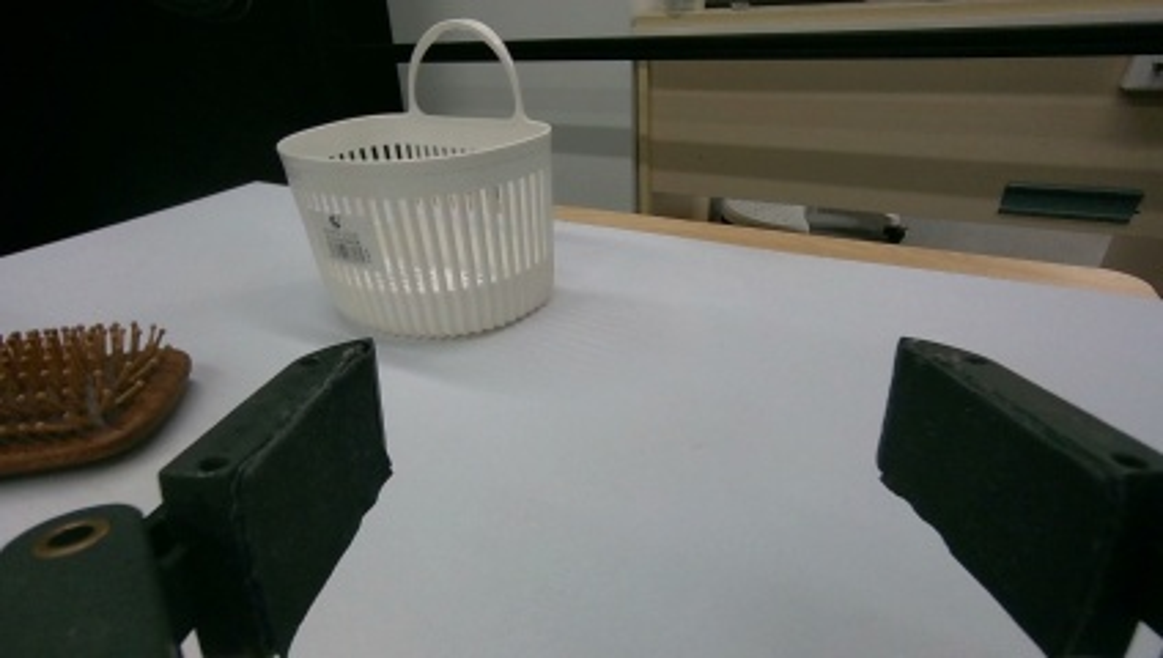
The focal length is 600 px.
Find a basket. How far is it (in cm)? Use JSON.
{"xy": [418, 185], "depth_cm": 28.2}
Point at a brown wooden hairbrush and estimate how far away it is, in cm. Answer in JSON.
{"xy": [91, 376], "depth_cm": 25.8}
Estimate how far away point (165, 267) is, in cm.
45.4
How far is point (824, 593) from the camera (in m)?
0.18
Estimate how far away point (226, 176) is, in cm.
144.3
